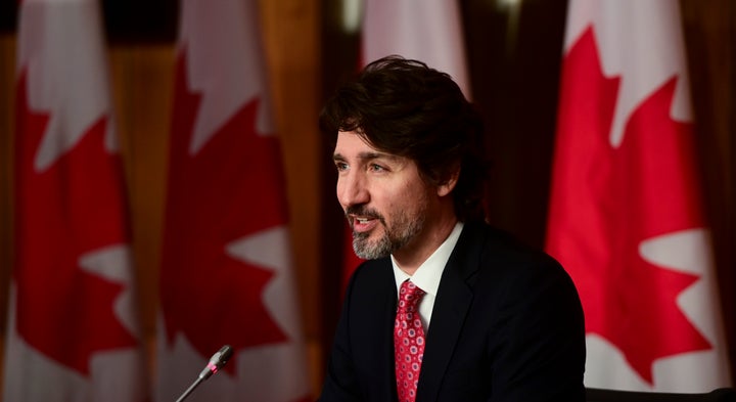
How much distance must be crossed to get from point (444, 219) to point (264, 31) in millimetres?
3910

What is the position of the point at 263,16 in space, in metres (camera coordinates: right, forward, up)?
(-0.47, 7.36, 0.82)

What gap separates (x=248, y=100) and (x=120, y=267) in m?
0.75

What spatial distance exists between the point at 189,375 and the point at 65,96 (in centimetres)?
108

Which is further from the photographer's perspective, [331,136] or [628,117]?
[628,117]

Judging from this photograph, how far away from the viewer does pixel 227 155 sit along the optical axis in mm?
5859

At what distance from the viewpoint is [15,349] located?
19.2 ft

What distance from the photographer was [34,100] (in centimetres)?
587

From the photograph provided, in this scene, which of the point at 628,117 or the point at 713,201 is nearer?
the point at 628,117

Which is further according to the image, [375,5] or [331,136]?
[375,5]

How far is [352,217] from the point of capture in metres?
3.34

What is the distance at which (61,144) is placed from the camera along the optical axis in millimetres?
5855

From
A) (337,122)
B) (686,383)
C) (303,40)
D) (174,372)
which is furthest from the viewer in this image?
(303,40)

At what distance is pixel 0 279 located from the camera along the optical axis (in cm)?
744

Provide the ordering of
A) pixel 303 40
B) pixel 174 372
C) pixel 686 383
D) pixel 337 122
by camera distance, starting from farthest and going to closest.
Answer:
pixel 303 40 > pixel 174 372 > pixel 686 383 > pixel 337 122

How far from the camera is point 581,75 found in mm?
5336

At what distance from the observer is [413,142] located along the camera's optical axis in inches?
130

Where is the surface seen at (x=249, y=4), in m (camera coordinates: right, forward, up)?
(-0.42, 5.92, 0.70)

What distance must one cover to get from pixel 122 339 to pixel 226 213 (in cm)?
58

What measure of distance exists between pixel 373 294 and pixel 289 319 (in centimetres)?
222

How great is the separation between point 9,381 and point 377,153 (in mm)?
2970

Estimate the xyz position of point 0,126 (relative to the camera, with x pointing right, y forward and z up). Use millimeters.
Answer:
(-1660, 7453, 337)

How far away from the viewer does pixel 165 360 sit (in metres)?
5.89
